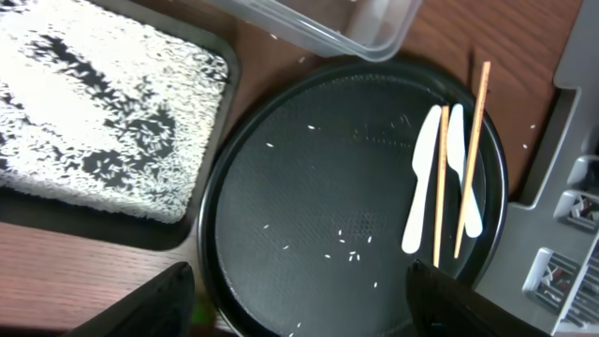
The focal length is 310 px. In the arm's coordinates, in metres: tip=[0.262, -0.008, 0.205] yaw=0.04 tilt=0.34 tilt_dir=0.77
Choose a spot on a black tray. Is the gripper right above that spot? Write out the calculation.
Black tray: pixel (30, 211)
Where the gripper would land: (244, 155)
Error right in the image ≈ -0.177 m
Error up in the image ≈ -0.037 m
Image right, in the arm's axes = (cos(yaw), sin(yaw)) = (cos(0.04), sin(0.04)) = (0.999, 0.040)
Image up, in the arm's axes = (-sin(yaw), cos(yaw)) = (-0.040, 0.999)
Move = error right * image right + error up * image up = -0.177 * (0.999, 0.040) + (-0.037) * (-0.040, 0.999) = (-0.175, -0.044) m
New position = tip + move = (0.262, -0.008) + (-0.175, -0.044) = (0.087, -0.052) m
Distance to move = sqrt((-0.175)^2 + (-0.044)^2) = 0.180 m
Lined up (within 0.02 m)? 0.180 >= 0.02, so no
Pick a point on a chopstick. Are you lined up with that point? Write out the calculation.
Chopstick: pixel (479, 109)
Where the gripper would land: (244, 155)
Error right in the image ≈ 0.250 m
Error up in the image ≈ 0.046 m
Image right, in the arm's axes = (cos(yaw), sin(yaw)) = (cos(0.04), sin(0.04)) = (0.999, 0.040)
Image up, in the arm's axes = (-sin(yaw), cos(yaw)) = (-0.040, 0.999)
Move = error right * image right + error up * image up = 0.250 * (0.999, 0.040) + 0.046 * (-0.040, 0.999) = (0.248, 0.056) m
New position = tip + move = (0.262, -0.008) + (0.248, 0.056) = (0.510, 0.048) m
Distance to move = sqrt(0.248^2 + 0.056^2) = 0.254 m
Lined up (within 0.02 m)? 0.254 >= 0.02, so no
